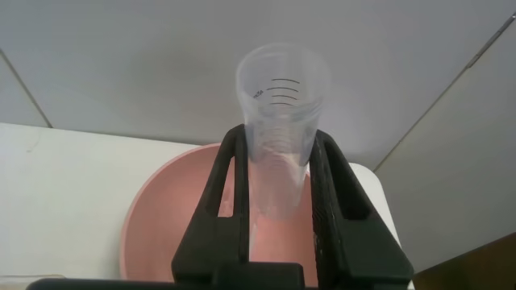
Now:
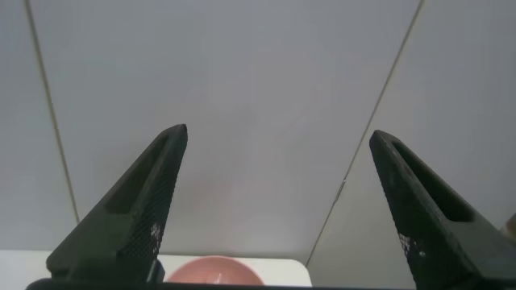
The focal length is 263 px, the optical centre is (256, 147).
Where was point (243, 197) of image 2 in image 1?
[302, 39]
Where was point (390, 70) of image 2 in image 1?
out of view
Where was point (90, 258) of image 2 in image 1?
on the gripper
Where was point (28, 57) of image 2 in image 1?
out of view
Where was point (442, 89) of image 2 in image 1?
out of view
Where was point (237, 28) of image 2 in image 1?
out of view
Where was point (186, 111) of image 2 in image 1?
out of view
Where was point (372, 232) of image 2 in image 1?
[506, 132]
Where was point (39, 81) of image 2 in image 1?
out of view
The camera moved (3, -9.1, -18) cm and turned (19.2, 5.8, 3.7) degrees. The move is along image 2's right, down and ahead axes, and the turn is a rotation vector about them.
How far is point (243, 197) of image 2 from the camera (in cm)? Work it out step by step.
In image 1: (302, 39)
Lens distortion: small
Corrected for the turn = (302, 39) rotated by (-19.2, -5.8, -3.7) degrees = (269, 132)
Shift in y = 132 − 197 = -65 px
Pixels from centre = 132 − 147 = -15 px
Depth = (focal length × move down − pixels from centre × move ahead) ÷ shift = (263 × (-9.1) − (-15) × (-18)) ÷ (-65) = (-2393.3 − 270) ÷ (-65) = -2663.3 ÷ (-65) = 41.0 cm
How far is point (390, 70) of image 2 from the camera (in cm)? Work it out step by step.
In image 1: out of view, so can't triangulate
Depth by eye ≈ 32.7 cm
